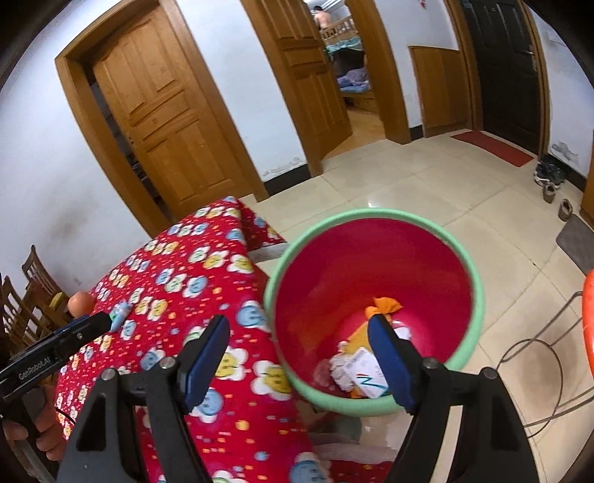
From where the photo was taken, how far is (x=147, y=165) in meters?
1.488

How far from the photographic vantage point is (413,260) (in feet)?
0.972

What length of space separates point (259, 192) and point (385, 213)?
1.444 meters

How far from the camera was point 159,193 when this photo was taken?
5.474 feet

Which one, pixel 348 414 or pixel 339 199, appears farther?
pixel 339 199

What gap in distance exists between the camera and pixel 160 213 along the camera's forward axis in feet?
5.392

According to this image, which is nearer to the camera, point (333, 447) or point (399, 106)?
point (333, 447)

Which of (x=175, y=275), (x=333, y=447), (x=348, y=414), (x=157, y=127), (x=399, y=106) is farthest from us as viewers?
(x=399, y=106)

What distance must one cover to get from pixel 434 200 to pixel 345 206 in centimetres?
52.6

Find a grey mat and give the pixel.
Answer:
(577, 241)

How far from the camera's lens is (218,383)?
17.3cm

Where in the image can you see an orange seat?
(588, 316)

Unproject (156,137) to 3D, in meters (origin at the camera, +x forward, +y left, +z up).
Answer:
(1.342, 1.106, 0.944)

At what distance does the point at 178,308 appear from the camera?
0.261 meters

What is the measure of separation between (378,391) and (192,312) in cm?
26.2

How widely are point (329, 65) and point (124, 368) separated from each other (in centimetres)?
248.0

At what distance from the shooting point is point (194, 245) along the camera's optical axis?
36.2 cm

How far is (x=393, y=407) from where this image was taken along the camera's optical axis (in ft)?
0.436

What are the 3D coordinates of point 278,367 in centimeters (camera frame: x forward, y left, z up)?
(17.7, 1.6, -9.3)
